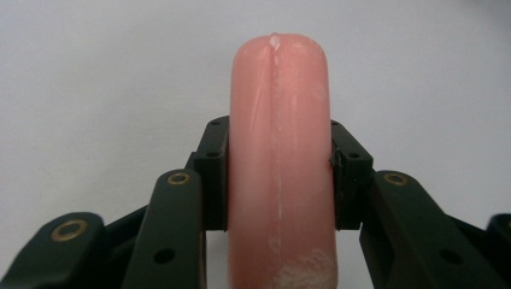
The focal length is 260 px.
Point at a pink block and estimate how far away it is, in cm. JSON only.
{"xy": [282, 255], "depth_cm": 7.2}
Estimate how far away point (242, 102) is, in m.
0.09
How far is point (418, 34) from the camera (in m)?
0.19
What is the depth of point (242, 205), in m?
0.08
